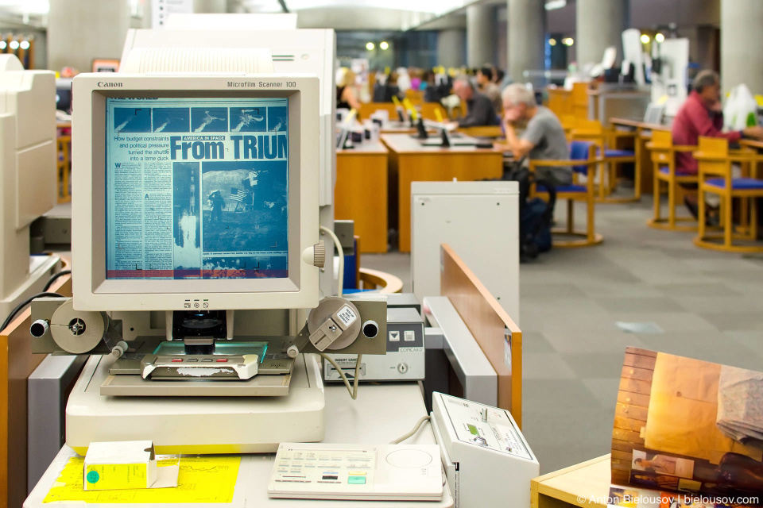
Q1. How much length does the glass film plate near (x=218, y=348) have (feet)?
A1. 0.7 feet

Q2. Looking at this photo, what's the depth of the wooden panel near (x=486, y=326) (feet)?
A2. 9.4 feet

Q3. Give me the width of the monitor bezel near (x=191, y=288), please. Give it in feet.
A3. 1.3 feet

Q4. distance from camera to the monitor bezel near (x=191, y=288) (feet)?
A4. 7.7 feet

